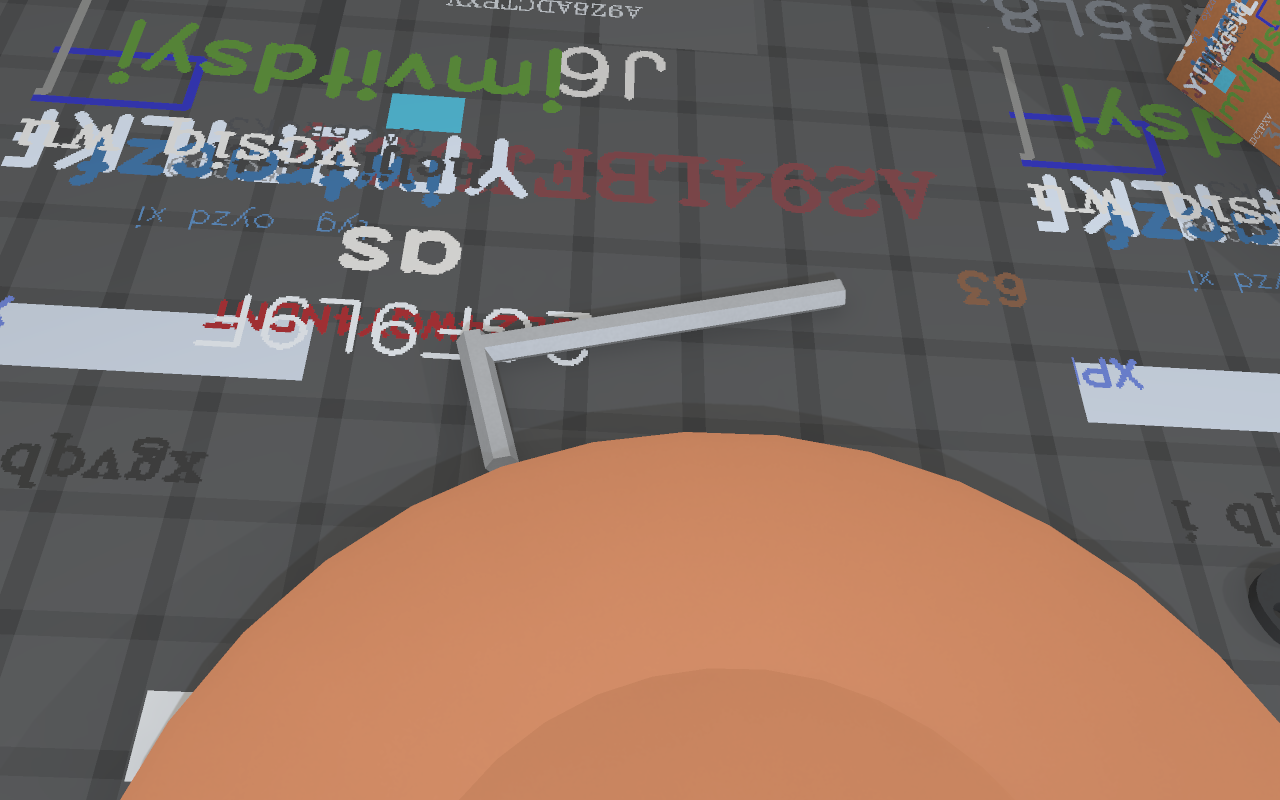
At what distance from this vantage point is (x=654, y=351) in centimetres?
26.7

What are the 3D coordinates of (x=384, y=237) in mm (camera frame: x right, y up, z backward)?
(-59, 38, -280)

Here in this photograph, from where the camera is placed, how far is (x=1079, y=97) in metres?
0.330

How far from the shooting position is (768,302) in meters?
0.270

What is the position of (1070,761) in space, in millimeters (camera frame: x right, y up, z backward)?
(75, -63, -211)

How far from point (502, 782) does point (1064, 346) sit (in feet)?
0.528

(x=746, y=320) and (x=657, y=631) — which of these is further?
(x=746, y=320)

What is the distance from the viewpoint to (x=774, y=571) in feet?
0.740

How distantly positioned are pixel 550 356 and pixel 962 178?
12.0 centimetres

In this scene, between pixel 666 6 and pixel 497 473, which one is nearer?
pixel 497 473

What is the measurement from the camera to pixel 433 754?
204 millimetres

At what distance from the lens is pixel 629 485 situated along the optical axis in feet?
0.757

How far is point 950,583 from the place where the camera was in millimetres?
226

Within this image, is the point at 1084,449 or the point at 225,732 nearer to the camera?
the point at 225,732

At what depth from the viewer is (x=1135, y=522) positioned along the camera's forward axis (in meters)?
0.251

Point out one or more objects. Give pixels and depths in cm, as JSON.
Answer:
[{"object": "hex key", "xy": [607, 332], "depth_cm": 26.2}]

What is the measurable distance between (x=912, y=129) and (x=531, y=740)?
0.629 feet

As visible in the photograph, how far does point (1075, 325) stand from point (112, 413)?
21.3cm
